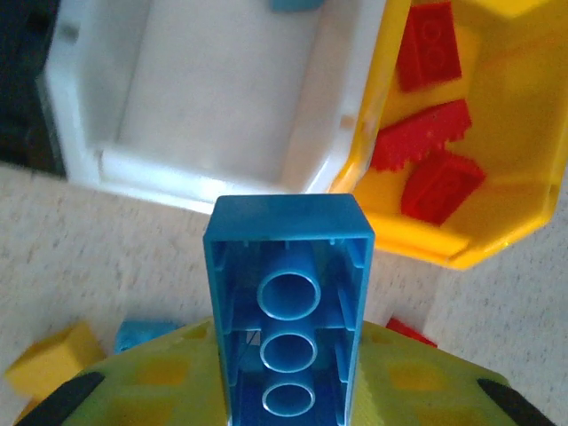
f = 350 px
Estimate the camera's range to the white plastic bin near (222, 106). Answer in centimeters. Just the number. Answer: 21.0
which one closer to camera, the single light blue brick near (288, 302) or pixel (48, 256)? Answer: single light blue brick near (288, 302)
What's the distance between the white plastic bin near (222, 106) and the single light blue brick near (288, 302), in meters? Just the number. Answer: 0.166
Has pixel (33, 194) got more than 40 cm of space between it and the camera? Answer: Nope.
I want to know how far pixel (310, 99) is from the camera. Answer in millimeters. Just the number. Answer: 198
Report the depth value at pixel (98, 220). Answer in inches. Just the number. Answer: 8.0
